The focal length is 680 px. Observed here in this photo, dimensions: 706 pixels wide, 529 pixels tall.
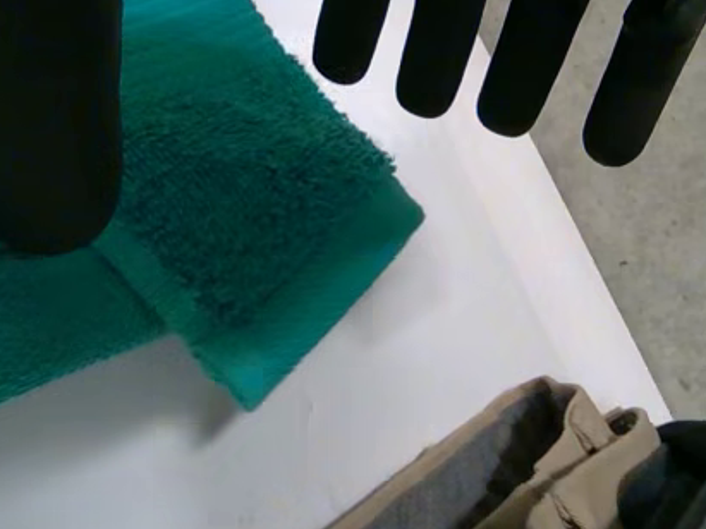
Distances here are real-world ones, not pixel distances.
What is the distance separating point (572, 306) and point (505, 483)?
0.610 ft

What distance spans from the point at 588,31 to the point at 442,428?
358 millimetres

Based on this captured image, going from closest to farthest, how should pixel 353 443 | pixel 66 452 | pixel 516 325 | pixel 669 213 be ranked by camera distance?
pixel 66 452 < pixel 353 443 < pixel 516 325 < pixel 669 213

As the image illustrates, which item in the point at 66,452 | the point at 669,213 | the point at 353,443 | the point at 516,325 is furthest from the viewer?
the point at 669,213

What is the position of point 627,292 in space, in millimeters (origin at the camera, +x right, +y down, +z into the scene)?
(200, 21, 489)

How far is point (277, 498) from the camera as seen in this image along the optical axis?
16.2 cm

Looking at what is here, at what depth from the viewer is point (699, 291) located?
0.465 m

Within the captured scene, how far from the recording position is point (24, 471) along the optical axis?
0.397 ft

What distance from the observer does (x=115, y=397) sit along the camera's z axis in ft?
0.459

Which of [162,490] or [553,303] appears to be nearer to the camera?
[162,490]

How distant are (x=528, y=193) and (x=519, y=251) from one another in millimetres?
77

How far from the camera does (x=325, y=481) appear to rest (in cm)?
17.7

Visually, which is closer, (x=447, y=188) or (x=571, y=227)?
(x=447, y=188)

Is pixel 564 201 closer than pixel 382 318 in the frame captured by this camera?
No

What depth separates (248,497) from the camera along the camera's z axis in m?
0.155

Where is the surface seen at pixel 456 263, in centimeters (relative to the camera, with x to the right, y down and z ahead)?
(4.3, -0.1, 28.4)

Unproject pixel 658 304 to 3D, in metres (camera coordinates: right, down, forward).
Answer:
(0.219, 0.029, 0.480)

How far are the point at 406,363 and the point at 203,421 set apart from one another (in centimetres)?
8.9

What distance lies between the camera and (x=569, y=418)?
21.9 cm

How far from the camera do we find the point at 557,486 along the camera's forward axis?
0.173m

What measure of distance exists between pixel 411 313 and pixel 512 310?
86 millimetres

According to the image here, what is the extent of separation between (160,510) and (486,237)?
21.9 centimetres

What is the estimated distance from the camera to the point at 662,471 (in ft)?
0.712
